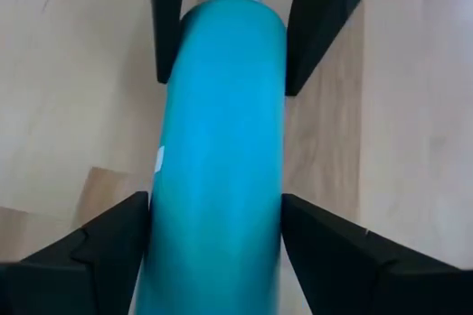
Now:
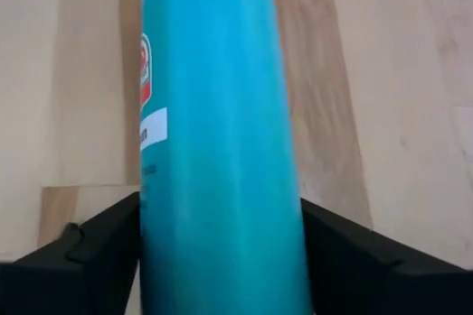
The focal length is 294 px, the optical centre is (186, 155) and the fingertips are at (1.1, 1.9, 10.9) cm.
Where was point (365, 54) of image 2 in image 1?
[379, 130]
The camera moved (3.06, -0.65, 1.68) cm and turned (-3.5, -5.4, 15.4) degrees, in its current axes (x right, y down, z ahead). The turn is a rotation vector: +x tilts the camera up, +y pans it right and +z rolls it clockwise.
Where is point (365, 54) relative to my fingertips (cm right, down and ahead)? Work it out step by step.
Match in image 1: (379, 130)
Lens distortion: small
With the camera's turn undone = (379, 130) rotated by (3.5, 5.4, -15.4) degrees = (406, 51)
Shift in x = 406 - 365 = 41 px
Pixels from centre = 406 - 186 = 220 px
Depth = (focal length × move right - pixels from centre × move ahead) / shift = (294 × 3.06 - 220 × 1.68) / 41 = (899.64 - 369.6) / 41 = 530.04 / 41 = 12.9 cm
Right of the camera ≈ 8.0 cm
Down from the camera ≈ -4.5 cm
Offset = (right, down, depth) - fingertips = (8.0, -4.5, 12.9) - (1.1, 1.9, 10.9) = (6.9, -6.4, 2.0) cm
Between the fingers? no
